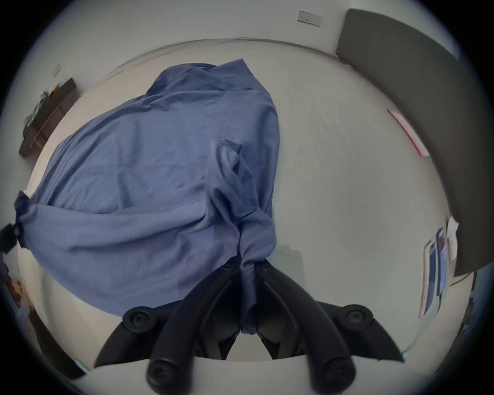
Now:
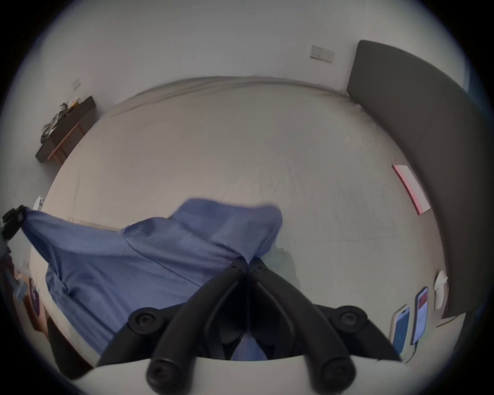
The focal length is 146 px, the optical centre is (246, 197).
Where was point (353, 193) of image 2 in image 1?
[356, 113]
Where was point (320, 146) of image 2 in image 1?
[314, 77]
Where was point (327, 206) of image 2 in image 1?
[331, 114]
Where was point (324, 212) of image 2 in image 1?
[330, 118]
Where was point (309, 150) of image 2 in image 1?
[302, 77]
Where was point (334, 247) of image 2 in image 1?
[351, 149]
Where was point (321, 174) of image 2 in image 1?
[319, 92]
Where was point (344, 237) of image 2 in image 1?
[358, 143]
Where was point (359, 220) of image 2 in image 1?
[368, 134]
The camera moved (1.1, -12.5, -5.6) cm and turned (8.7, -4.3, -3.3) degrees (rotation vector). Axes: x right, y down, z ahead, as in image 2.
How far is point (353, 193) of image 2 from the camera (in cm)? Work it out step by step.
In image 1: (356, 113)
Lens distortion: too large to triangulate
Estimated depth ≈ 28.6 cm
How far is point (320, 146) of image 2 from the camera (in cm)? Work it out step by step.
In image 1: (314, 77)
Lens distortion: too large to triangulate
Estimated depth ≈ 36.6 cm
